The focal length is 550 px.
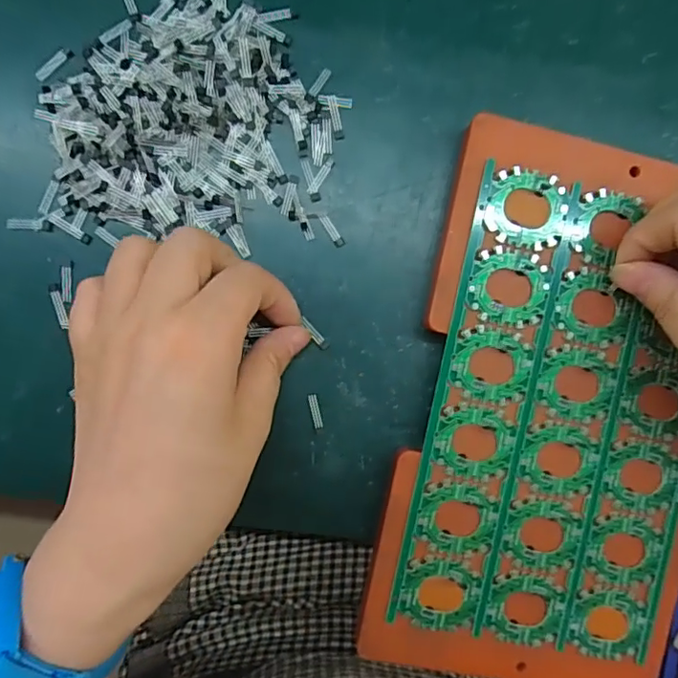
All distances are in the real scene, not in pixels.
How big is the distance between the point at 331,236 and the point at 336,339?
0.149ft

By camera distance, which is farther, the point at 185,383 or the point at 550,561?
the point at 550,561

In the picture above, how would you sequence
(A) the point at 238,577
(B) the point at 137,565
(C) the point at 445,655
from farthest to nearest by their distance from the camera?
1. (A) the point at 238,577
2. (C) the point at 445,655
3. (B) the point at 137,565

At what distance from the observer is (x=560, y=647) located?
0.232 m

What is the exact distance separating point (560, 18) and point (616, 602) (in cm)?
26.3

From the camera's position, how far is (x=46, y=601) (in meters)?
0.187

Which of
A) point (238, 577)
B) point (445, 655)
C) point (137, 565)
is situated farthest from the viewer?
point (238, 577)

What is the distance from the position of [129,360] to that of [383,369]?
11.0cm

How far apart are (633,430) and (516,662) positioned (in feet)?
0.382

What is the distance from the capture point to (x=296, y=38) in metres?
0.248

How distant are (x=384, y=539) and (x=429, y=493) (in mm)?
28

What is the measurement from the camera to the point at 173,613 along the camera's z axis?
0.327m

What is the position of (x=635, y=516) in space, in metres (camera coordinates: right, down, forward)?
(0.133, 0.080, 0.235)

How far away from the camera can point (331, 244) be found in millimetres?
249

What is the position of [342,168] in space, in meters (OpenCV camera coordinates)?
(0.002, -0.075, 0.249)

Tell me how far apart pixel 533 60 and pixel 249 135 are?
5.16 inches

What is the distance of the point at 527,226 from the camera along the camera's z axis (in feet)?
0.772

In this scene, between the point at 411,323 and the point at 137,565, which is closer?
the point at 137,565

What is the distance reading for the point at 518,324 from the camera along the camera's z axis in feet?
0.772

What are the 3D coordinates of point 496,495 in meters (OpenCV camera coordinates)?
(0.069, 0.069, 0.233)

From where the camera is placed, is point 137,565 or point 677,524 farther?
point 677,524

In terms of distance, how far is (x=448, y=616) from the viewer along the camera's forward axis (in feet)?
0.762

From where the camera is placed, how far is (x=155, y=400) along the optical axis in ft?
0.589
